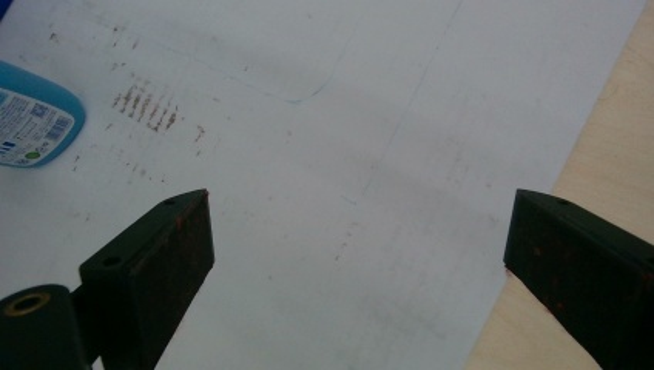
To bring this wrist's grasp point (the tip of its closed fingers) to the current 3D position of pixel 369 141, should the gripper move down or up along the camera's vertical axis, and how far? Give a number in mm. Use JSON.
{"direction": "up", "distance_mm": 44}

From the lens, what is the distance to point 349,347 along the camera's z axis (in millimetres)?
262

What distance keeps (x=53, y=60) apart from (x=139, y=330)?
440mm

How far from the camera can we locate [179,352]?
0.287 metres

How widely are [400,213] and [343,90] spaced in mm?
120

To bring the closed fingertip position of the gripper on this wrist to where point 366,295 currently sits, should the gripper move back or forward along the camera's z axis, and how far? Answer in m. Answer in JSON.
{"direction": "forward", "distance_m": 0.154}

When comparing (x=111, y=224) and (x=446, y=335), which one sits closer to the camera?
(x=446, y=335)

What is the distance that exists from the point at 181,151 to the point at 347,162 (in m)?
0.160

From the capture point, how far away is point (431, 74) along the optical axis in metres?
0.287

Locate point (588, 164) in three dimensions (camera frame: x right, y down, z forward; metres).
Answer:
(0.201, -0.016, 0.255)

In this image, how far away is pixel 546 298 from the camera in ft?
0.275

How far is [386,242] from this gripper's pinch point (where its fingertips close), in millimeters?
167

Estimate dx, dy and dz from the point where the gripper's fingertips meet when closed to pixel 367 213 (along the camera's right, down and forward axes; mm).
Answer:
(25, 17, 164)

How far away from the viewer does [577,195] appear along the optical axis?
0.829 feet

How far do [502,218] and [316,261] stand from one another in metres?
0.150

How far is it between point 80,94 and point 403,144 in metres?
0.338

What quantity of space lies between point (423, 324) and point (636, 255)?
0.703ft

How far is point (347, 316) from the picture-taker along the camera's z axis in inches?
10.48

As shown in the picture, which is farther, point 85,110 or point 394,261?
point 85,110

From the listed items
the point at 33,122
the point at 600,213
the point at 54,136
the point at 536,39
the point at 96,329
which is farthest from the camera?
the point at 54,136

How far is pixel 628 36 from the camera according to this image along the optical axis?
0.867 ft

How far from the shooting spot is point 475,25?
28.7 cm

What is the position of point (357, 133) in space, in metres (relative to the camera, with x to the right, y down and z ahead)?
(0.026, -0.045, 0.290)

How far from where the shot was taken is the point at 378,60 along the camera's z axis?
29.8cm

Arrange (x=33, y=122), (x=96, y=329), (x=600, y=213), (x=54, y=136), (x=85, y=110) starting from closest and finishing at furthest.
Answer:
(x=96, y=329) < (x=600, y=213) < (x=33, y=122) < (x=54, y=136) < (x=85, y=110)

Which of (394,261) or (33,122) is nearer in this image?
(394,261)

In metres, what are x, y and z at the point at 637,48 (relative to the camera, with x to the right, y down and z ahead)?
(0.244, -0.107, 0.262)
